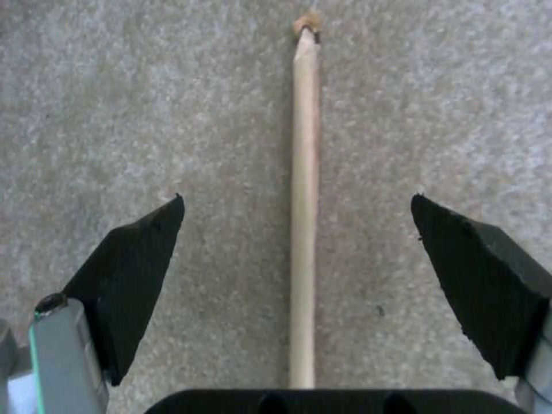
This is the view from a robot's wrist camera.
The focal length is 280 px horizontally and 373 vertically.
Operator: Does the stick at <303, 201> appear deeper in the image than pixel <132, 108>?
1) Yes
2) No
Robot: 2
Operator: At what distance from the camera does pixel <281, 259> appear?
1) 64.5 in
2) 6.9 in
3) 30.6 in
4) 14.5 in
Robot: 2
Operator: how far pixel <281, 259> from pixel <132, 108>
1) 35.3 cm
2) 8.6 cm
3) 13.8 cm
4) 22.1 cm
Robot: 3
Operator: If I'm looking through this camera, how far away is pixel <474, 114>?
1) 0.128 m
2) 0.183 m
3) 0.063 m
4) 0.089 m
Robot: 2
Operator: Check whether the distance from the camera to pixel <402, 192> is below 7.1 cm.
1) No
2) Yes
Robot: 1
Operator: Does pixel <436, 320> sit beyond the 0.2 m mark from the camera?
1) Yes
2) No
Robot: 2
